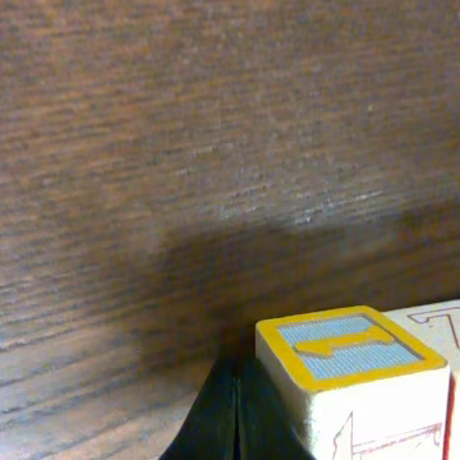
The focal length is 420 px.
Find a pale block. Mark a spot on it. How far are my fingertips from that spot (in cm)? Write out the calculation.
Where the fingertips would meet: at (238, 377), depth ≈ 9.5 cm
Pale block: at (360, 377), depth ≈ 7.3 cm
Forward = object depth - fingertip depth = 7.3 - 9.5 = -2.2 cm
Right of the fingertips ≈ 2.2 cm
Down from the fingertips ≈ -0.8 cm
Total distance = sqrt(forward^2 + right^2 + down^2) = sqrt((-2.2)^2 + 2.2^2 + (-0.8)^2) = 3.2 cm
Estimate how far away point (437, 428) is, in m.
0.077
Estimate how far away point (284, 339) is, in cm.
8.4
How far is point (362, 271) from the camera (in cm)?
10.3
